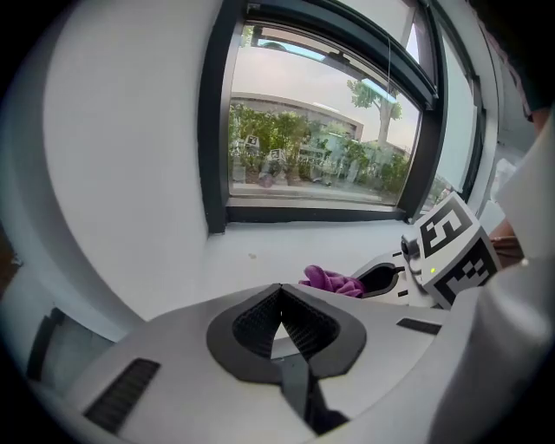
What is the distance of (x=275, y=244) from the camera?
0.323 meters

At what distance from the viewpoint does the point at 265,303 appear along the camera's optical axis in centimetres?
8.0

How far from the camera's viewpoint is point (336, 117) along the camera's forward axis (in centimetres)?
36.8

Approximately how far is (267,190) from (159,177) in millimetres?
358

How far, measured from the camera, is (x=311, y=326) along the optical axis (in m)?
0.068

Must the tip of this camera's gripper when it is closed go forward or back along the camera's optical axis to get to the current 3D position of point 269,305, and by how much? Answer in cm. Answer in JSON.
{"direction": "back", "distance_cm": 2.6}

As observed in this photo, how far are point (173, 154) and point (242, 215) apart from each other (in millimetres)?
244

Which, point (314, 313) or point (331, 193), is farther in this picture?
point (331, 193)

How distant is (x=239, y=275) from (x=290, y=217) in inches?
9.37

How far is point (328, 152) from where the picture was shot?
430 millimetres

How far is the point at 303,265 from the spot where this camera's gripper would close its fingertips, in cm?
17.6

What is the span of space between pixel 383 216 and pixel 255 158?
1.987ft

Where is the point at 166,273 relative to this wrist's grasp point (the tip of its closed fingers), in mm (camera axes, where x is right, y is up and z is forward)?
(-141, -9, 11)

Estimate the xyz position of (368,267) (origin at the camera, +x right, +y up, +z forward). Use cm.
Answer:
(13.8, -7.1, 17.2)

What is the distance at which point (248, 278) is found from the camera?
0.229 m

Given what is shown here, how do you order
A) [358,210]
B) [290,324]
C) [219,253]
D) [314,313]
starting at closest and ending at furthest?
[314,313] < [290,324] < [219,253] < [358,210]

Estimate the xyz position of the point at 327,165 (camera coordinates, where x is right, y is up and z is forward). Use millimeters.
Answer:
(185, 211, 453)

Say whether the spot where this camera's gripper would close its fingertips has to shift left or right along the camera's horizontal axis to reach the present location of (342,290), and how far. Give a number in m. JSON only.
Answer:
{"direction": "right", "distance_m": 0.077}

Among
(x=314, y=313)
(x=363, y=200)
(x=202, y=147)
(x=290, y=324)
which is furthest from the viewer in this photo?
(x=363, y=200)

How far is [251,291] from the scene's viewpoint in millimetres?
90

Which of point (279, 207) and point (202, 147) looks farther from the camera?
point (279, 207)

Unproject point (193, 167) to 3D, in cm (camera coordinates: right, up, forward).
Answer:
(-15.9, 10.1, 21.2)

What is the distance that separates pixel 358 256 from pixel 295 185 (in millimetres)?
315

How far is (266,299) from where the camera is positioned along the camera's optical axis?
0.269ft

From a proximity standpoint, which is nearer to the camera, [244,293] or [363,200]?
[244,293]

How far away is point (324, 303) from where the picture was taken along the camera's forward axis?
7.2 centimetres

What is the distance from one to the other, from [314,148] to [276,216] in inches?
10.85
